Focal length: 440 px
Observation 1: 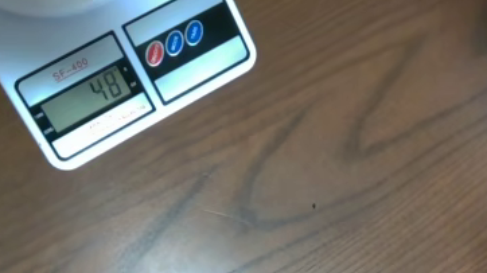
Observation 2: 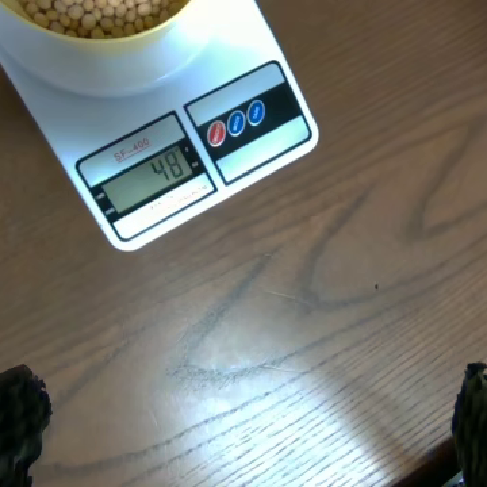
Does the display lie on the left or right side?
Left.

